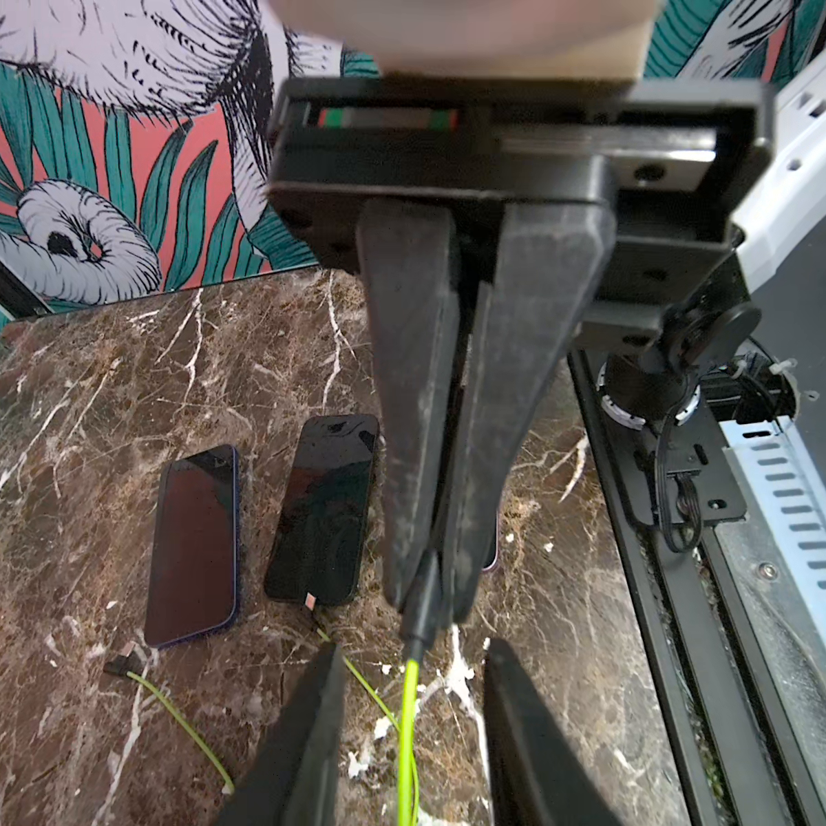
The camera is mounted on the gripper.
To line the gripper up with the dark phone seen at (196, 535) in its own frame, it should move 0.173 m to the left and 0.171 m down.
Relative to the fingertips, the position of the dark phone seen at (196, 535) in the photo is higher.
